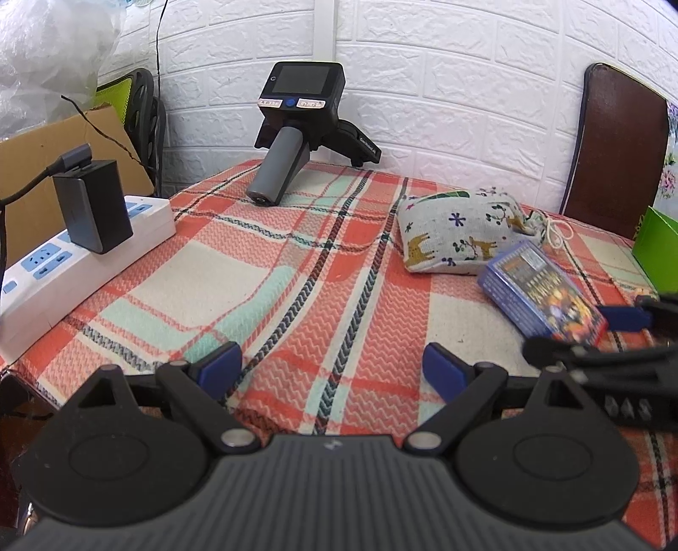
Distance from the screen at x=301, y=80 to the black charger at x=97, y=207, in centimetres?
The distance is about 24.4 cm.
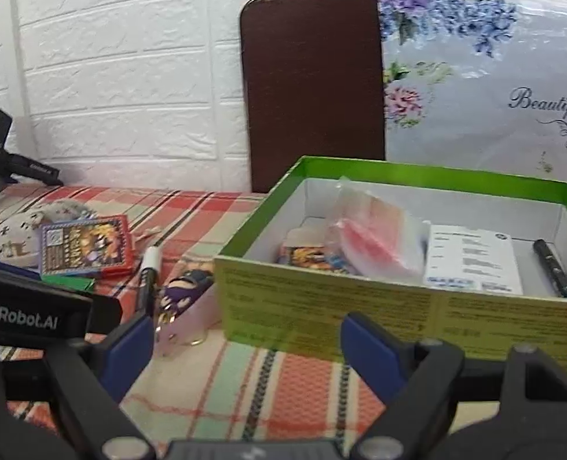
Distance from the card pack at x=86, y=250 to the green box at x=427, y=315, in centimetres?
The distance is about 28.4 cm.
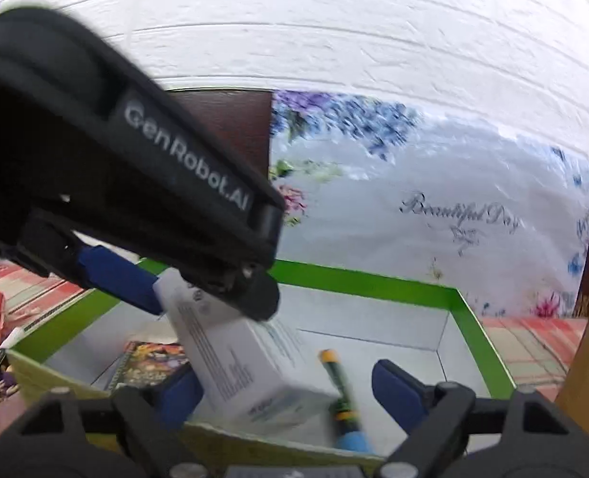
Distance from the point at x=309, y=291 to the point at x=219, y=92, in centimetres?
The distance is about 25.2 cm.
